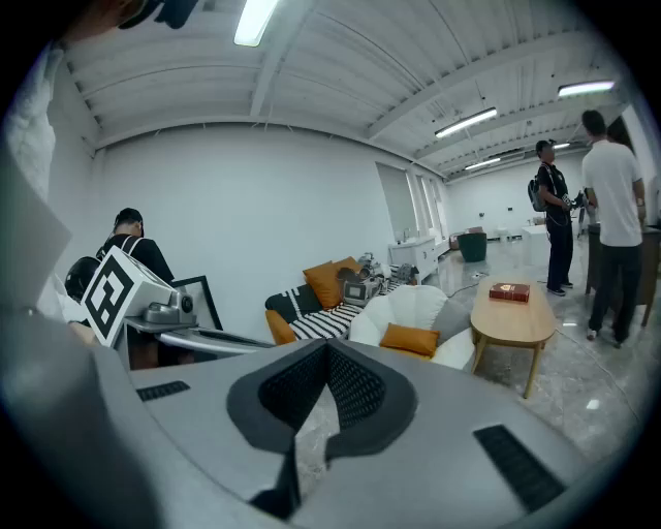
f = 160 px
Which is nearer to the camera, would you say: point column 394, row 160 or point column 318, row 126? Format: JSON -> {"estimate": "point column 318, row 126"}
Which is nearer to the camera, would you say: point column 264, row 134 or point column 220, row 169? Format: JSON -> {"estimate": "point column 220, row 169"}
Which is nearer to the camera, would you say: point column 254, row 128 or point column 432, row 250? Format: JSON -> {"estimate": "point column 254, row 128"}
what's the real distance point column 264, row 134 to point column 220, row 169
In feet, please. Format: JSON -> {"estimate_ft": 2.5}
